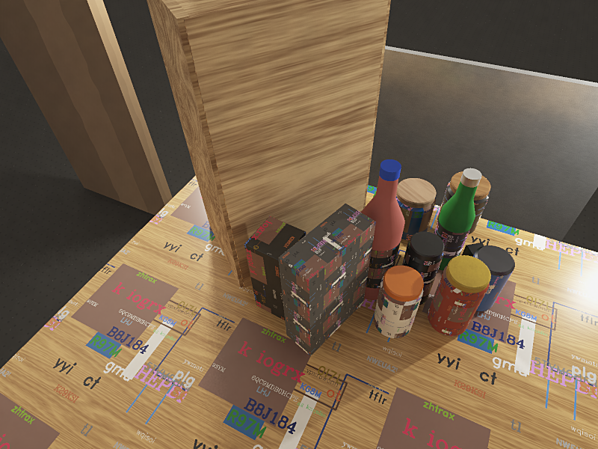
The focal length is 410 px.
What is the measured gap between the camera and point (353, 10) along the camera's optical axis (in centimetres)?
53.1

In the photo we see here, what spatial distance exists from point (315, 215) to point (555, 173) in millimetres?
771

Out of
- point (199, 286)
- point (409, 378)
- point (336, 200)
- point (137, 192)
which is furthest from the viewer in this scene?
point (137, 192)

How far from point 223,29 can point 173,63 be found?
5.51 inches

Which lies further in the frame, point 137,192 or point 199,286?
point 137,192

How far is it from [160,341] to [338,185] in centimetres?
43.3

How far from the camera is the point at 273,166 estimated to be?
64.5cm

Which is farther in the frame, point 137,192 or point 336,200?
point 137,192

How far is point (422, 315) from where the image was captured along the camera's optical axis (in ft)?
2.518

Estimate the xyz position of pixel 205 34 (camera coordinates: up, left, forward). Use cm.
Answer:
(21.6, 10.6, 46.5)

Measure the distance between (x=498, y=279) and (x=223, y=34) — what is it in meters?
0.569

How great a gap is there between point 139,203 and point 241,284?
1.285 meters

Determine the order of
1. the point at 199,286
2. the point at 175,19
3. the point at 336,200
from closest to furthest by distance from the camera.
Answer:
1. the point at 175,19
2. the point at 336,200
3. the point at 199,286

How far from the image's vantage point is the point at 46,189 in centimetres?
207.2

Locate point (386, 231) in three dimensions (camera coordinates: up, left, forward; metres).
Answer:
(-0.011, -0.140, 0.654)

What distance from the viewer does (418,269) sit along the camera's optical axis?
27.42 inches

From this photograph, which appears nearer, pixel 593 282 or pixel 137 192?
pixel 593 282

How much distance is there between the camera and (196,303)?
0.800 metres

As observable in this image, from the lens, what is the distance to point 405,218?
84.4cm

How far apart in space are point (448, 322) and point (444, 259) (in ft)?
0.492

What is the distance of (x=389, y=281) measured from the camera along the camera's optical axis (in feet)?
2.162

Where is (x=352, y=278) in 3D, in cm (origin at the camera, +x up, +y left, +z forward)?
(-8.9, -8.8, 67.4)

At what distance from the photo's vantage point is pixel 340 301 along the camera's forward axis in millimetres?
687
